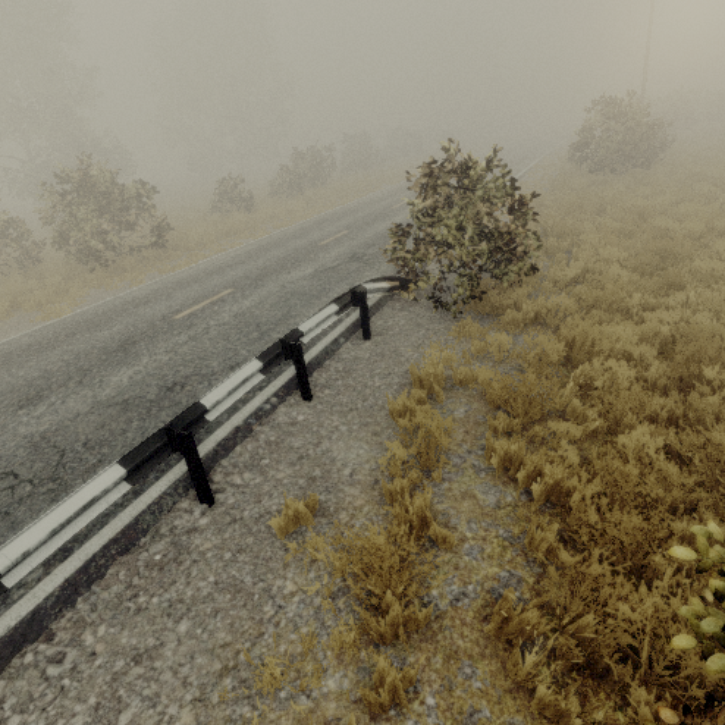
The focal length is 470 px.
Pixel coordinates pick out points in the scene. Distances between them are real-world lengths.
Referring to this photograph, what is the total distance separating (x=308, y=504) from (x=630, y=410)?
3.53 m

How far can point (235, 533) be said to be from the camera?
454cm

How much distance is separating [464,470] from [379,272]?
691 centimetres

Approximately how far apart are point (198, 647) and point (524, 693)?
2.25 metres

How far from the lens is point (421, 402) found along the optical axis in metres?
5.89

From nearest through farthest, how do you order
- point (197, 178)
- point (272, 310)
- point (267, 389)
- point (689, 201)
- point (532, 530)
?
point (532, 530), point (267, 389), point (272, 310), point (689, 201), point (197, 178)

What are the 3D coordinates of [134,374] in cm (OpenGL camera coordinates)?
(-346, -15, -741)

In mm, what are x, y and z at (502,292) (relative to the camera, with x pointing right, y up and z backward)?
(2560, 1288, -8322)

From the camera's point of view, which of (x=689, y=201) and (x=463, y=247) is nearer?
(x=463, y=247)

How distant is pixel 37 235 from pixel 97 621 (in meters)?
27.9

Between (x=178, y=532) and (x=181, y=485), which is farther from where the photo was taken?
(x=181, y=485)

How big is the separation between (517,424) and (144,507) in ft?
12.9

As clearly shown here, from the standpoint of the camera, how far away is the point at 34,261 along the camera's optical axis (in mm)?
17052

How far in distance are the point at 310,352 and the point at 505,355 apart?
299cm

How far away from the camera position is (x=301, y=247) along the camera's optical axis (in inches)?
557

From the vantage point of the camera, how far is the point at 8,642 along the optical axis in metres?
3.79

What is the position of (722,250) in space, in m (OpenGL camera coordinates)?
(7.02, 2.20, -8.61)

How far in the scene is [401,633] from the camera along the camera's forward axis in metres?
3.15

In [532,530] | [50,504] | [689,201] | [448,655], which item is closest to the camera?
[448,655]

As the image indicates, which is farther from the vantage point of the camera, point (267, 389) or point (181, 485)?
point (267, 389)

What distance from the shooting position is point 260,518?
15.3 ft
